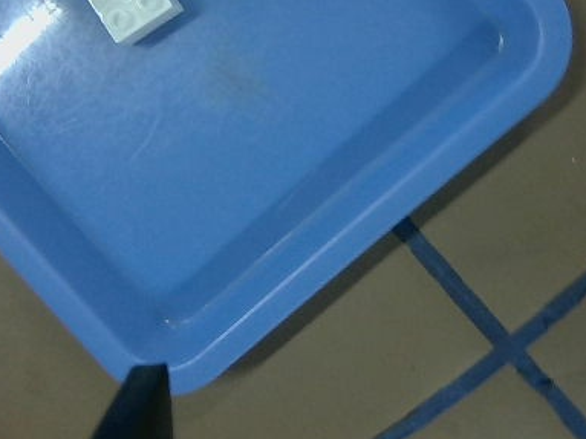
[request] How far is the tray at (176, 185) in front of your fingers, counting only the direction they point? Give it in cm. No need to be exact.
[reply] About 19 cm.
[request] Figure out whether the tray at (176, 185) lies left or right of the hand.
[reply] Hmm, left.
